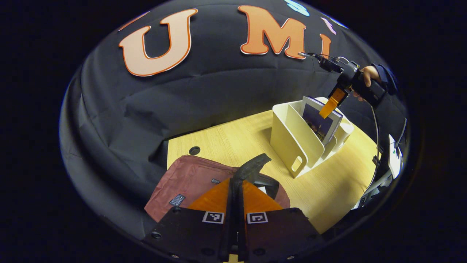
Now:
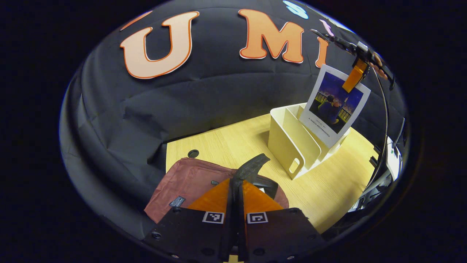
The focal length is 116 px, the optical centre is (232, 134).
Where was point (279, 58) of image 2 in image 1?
[281, 53]
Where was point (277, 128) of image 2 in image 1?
[279, 125]
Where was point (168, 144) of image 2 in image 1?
[170, 141]
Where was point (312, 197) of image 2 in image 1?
[313, 196]
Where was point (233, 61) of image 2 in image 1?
[234, 57]
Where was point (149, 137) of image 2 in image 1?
[150, 134]
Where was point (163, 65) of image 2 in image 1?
[163, 63]
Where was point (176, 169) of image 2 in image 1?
[176, 167]
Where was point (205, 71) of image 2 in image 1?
[206, 67]
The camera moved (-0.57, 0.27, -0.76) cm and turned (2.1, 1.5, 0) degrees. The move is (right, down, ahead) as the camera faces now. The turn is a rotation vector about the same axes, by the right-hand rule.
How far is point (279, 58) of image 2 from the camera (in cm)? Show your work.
Same point in image 1: (281, 53)
Lens distortion: too large to triangulate
Estimated depth ≈ 38.5 cm
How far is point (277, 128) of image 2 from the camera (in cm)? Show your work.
Same point in image 1: (279, 125)
Lens distortion: small
With the camera's turn undone = (279, 125) rotated by (-2.1, -1.5, 0) degrees = (275, 129)
Disparity in x = 275 - 277 = -2 px, too small to triangulate
Estimated depth ≈ 39.8 cm
